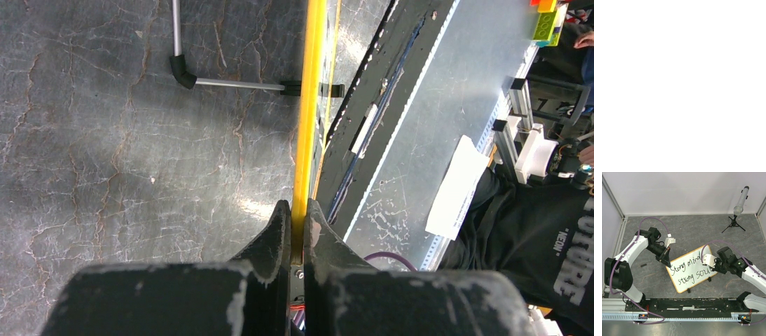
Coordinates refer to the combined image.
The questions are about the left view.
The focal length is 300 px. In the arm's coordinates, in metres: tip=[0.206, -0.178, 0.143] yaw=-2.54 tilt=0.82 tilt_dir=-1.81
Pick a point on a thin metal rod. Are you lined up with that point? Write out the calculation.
Thin metal rod: at (232, 84)
Going straight down, the gripper lands at: (193, 144)
Offset right in the image ~ 0.038 m
Offset up in the image ~ 0.046 m
Image right, in the arm's axes = (cos(yaw), sin(yaw)) = (cos(-2.54), sin(-2.54)) = (-0.824, -0.566)
Image up, in the arm's axes = (-sin(yaw), cos(yaw)) = (0.566, -0.824)
Move = offset right * image right + offset up * image up = 0.038 * (-0.824, -0.566) + 0.046 * (0.566, -0.824) = (-0.005, -0.059) m
Goal = tip + move = (0.206, -0.178) + (-0.005, -0.059) = (0.201, -0.237) m
Distance to move = sqrt((-0.005)**2 + (-0.059)**2) = 0.059 m
Lined up (within 0.02 m)? 0.059 >= 0.02, so no
